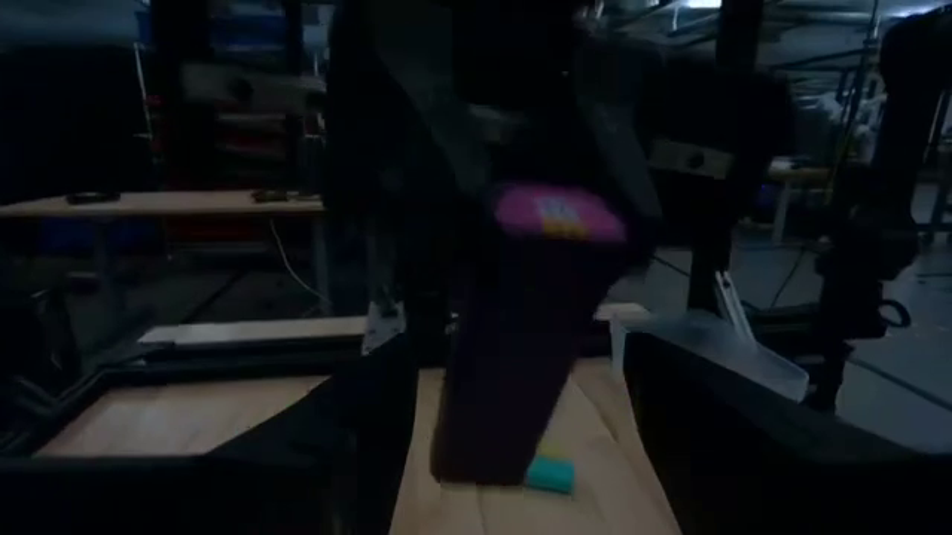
the purple block at <521, 342> position wrt fingertips: Left 0.2 centimeters, up 1.3 centimeters and back 1.9 centimeters.
